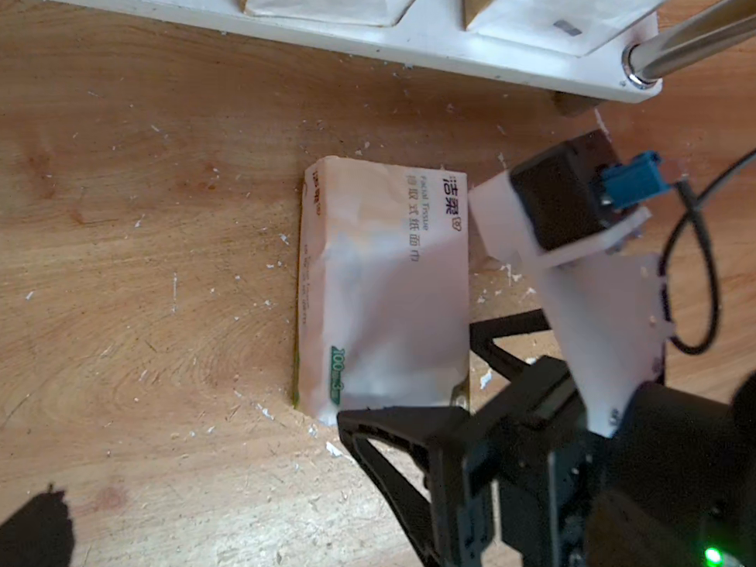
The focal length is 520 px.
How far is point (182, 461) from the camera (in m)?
0.286
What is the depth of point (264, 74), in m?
0.335
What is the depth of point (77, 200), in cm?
29.0
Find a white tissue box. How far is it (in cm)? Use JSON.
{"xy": [383, 258], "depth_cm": 28.7}
